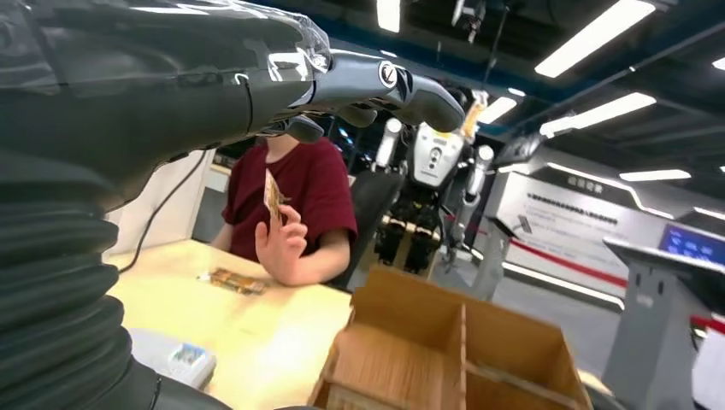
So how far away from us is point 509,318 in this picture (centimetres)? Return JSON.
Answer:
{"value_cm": 34.1}
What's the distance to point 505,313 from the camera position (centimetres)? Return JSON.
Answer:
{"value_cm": 34.1}
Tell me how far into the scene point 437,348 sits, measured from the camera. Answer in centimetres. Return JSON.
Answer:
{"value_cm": 36.3}
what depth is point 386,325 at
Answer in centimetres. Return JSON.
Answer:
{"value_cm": 36.4}
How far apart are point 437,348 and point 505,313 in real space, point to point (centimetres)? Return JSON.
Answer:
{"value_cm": 7.5}
